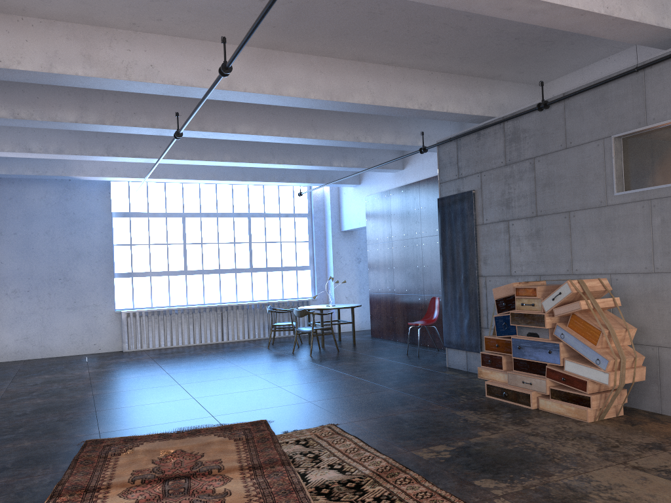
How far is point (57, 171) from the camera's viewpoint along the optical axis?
34.8ft

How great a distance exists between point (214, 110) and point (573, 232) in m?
4.94

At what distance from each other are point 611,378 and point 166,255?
1037 centimetres

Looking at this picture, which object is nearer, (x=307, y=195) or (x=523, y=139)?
(x=523, y=139)

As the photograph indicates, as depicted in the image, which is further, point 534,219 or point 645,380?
point 534,219

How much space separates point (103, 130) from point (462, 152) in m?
4.82

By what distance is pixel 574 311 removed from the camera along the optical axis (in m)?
5.37

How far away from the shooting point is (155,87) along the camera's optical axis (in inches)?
236

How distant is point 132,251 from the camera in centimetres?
1271

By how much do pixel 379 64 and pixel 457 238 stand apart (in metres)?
2.63

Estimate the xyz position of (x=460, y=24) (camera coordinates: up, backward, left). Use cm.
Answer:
(247, -598, -104)

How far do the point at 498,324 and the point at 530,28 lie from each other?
126 inches

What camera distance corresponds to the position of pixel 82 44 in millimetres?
5581

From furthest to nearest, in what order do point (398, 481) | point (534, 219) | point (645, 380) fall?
point (534, 219)
point (645, 380)
point (398, 481)

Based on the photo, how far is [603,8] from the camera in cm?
470

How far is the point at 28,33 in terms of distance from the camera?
538 cm

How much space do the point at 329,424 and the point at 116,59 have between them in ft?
13.5

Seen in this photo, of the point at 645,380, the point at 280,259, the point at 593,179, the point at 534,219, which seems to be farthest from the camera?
the point at 280,259

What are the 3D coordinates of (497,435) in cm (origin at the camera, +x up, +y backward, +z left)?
(-148, -500, -118)

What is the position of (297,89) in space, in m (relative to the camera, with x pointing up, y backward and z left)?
(1.97, -6.54, 0.71)

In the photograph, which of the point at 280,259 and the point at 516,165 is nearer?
the point at 516,165

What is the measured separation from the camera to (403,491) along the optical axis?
3.79 metres

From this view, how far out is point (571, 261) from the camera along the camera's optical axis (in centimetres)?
639
